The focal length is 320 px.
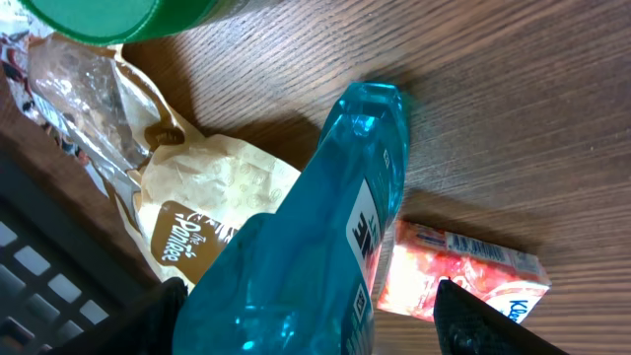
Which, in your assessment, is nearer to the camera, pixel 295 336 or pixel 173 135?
pixel 295 336

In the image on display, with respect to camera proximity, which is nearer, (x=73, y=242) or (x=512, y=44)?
(x=512, y=44)

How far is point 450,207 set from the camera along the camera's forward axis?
172 mm

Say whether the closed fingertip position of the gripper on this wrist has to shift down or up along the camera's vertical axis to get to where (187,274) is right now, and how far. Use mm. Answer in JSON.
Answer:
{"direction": "down", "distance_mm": 26}

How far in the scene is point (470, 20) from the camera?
124 millimetres

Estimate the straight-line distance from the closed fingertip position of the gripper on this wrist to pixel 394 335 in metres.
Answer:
0.190

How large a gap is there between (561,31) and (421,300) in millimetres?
135

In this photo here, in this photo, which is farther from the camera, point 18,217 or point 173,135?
point 18,217

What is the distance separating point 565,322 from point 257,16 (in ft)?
0.795

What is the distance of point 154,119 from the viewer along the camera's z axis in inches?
7.18

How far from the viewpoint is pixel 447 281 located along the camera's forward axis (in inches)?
3.52

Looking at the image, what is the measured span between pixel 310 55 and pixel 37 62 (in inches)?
5.68

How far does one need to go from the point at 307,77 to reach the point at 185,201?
8.5cm

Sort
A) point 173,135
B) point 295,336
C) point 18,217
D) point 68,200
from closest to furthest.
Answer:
point 295,336, point 173,135, point 18,217, point 68,200

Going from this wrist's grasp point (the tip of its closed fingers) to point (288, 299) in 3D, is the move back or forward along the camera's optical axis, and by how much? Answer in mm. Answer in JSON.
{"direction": "back", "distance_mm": 31}

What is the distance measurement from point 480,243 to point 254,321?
14.8 centimetres

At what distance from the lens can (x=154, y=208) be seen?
16.2 cm

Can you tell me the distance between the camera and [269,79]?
0.166 meters

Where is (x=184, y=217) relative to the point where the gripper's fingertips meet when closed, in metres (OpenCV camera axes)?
(-0.064, -0.014, 0.065)

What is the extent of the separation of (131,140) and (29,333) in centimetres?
20.8

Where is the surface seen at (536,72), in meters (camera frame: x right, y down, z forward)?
(0.089, -0.041, 0.126)

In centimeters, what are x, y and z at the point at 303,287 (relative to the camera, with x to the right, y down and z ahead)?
(-0.2, 2.3, 6.6)

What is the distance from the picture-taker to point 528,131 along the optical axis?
5.45 inches

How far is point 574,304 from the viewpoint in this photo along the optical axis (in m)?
0.178

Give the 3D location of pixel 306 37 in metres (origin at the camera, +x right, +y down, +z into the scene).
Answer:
(-0.003, -0.064, 0.148)

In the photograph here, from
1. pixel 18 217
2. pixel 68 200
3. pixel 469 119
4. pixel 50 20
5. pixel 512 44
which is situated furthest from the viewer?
pixel 68 200

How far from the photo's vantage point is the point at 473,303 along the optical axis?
0.076 m
